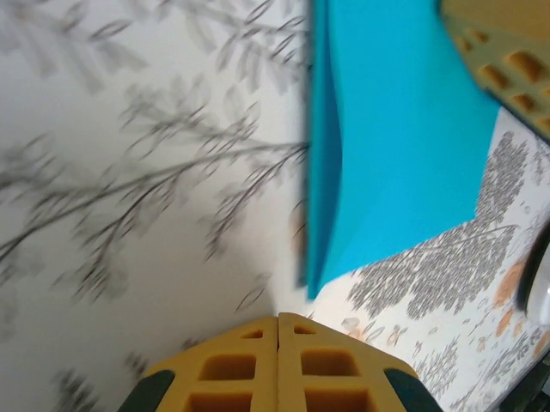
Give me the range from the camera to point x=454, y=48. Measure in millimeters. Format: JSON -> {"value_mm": 100}
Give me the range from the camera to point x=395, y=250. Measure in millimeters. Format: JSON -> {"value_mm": 117}
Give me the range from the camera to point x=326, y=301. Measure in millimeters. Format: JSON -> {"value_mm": 106}
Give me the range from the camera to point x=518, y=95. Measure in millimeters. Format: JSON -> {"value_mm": 96}
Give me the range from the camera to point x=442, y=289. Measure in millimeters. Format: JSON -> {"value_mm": 152}
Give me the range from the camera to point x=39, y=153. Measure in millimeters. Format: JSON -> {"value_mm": 52}
